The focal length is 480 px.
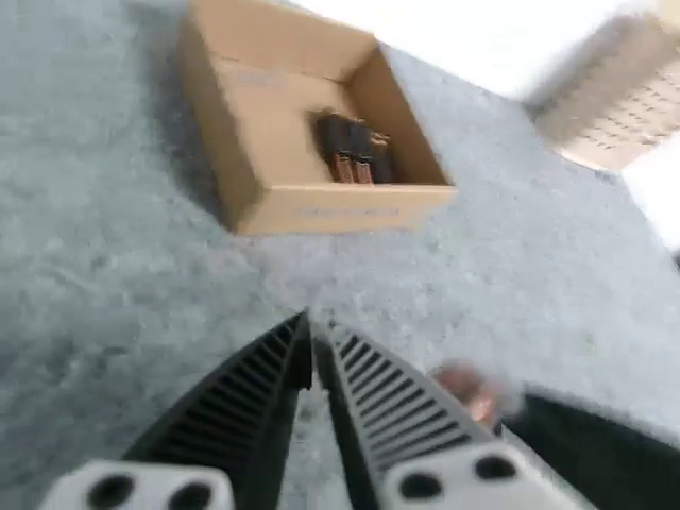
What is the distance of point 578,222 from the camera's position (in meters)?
0.543

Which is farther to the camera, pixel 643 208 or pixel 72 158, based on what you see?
pixel 643 208

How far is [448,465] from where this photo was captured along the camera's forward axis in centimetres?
7.5

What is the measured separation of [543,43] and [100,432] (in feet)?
1.924

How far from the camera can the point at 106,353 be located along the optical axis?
0.212 m

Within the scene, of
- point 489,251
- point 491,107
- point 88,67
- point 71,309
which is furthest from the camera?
point 491,107

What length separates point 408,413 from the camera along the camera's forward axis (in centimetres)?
9.2

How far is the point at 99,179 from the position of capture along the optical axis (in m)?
0.253

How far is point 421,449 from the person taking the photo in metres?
0.082

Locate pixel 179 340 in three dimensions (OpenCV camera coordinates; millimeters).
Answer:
(-78, 42, 231)

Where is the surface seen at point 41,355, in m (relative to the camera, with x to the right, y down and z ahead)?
(-0.123, 0.042, 0.198)

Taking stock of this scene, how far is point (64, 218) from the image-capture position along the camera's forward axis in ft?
0.762

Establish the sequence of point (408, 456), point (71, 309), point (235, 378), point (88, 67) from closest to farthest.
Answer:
point (408, 456)
point (235, 378)
point (71, 309)
point (88, 67)

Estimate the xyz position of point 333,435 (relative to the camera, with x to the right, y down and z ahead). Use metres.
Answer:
(-0.004, 0.094, 0.247)

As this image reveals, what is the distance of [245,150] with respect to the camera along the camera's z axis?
26.0cm

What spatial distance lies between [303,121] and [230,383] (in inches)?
11.58

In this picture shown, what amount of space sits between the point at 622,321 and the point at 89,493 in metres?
0.511

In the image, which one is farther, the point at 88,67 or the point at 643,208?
the point at 643,208

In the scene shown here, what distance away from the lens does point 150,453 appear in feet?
0.269

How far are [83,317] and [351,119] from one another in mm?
243

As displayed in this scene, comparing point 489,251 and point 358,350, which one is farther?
point 489,251

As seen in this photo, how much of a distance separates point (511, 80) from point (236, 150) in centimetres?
45.6
